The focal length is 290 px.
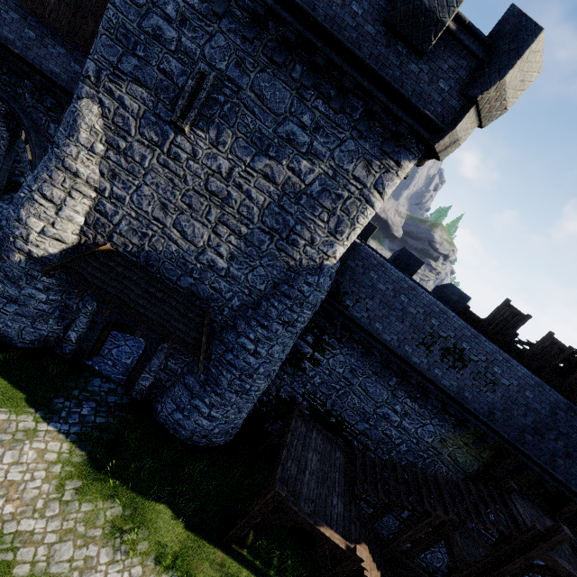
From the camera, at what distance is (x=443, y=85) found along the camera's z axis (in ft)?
25.5

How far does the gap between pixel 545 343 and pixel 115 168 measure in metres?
17.2

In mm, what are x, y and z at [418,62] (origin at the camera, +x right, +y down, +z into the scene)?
(3448, -5978, 7637)

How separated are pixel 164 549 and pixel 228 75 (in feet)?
46.5

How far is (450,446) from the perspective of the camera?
12789 millimetres

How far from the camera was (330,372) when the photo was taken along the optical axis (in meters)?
13.2

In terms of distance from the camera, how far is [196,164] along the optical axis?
9.29 metres

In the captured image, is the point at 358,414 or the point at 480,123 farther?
the point at 358,414

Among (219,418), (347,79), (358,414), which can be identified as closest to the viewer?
(347,79)

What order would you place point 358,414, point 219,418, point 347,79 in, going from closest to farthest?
point 347,79 < point 219,418 < point 358,414

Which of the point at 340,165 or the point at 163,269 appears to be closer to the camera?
the point at 340,165

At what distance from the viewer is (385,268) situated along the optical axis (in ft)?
36.8

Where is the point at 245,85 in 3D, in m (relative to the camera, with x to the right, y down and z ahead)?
(-1.26, -5.98, 8.49)

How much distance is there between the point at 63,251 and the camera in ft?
34.0

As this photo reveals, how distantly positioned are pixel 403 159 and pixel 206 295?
8.03 m

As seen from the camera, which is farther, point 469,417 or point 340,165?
point 469,417

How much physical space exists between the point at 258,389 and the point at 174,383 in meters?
3.61

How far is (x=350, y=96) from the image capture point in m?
8.40

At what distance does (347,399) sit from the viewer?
13328mm

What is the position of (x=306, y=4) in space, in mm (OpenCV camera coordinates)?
(474, -7298, 7402)

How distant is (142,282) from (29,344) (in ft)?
17.8

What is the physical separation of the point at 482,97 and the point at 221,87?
7.19 metres

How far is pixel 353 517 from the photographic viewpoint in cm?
958
